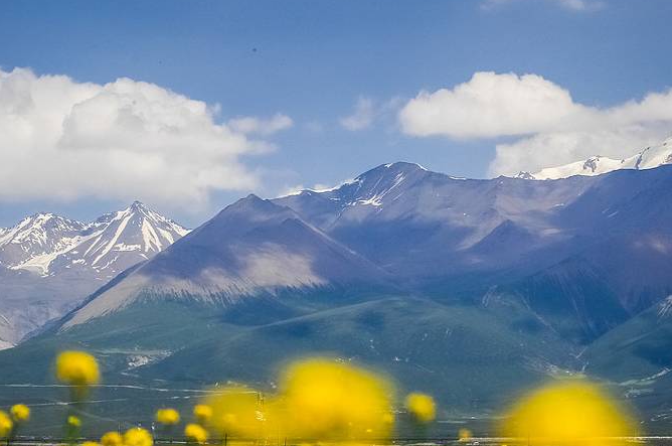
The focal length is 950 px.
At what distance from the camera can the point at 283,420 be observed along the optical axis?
64.1ft

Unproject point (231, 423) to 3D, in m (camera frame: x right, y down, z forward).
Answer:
(-2.20, 4.24, 19.73)

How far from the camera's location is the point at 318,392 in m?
18.6

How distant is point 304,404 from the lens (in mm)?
17912

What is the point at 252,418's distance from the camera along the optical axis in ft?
70.6

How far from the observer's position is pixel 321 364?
22.5m

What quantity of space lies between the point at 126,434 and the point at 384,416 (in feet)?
19.5

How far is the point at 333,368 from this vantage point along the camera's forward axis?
22.2 metres

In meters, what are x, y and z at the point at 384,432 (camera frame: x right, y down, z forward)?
(1.16, 5.00, 22.36)

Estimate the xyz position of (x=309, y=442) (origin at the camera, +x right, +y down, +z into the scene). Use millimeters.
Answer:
(-529, 4357, 18557)

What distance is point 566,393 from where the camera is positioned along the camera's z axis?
81.1 feet

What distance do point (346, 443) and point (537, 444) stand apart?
7287mm

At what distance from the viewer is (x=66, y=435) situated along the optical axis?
15.7 metres

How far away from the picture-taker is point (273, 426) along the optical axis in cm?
2098
